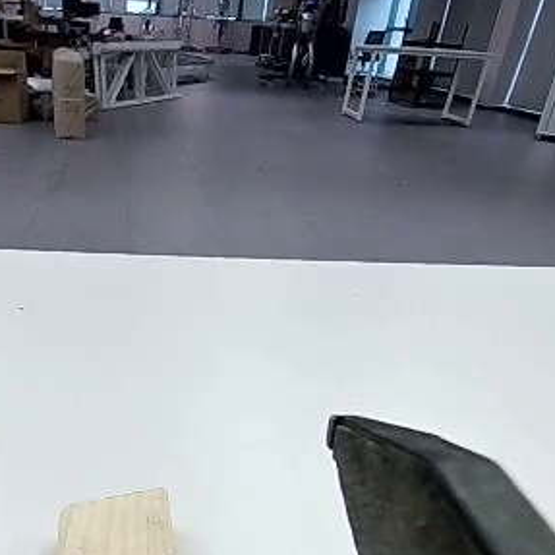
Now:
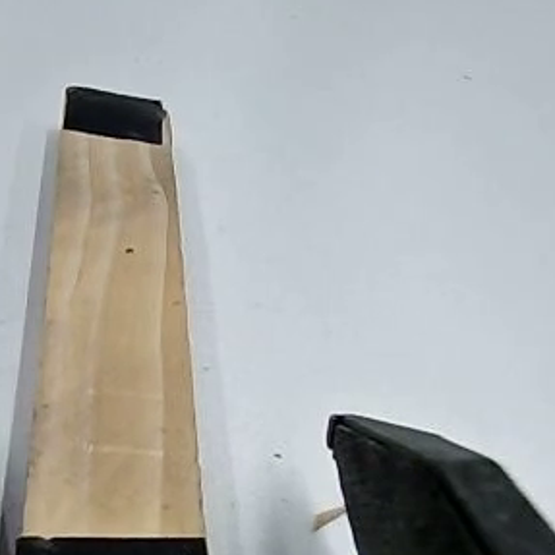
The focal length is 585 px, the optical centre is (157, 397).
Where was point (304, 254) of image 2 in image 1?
out of view
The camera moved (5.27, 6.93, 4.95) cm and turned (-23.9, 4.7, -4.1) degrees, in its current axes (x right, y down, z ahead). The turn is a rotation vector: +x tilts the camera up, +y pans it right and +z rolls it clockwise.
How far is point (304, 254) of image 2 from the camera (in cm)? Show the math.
Same point in image 1: out of view, so can't triangulate
Estimated depth ~ 14.5 cm
